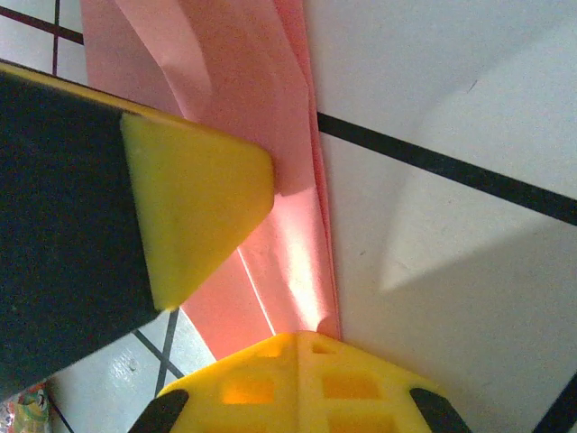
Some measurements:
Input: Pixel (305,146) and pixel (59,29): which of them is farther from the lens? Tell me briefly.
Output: That's pixel (59,29).
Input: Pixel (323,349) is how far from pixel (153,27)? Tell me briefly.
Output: Best guess: 10.7 centimetres.
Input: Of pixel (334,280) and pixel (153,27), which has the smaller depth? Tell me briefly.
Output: Pixel (334,280), it seems.
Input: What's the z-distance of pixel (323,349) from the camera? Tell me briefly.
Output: 8.0 centimetres from the camera.
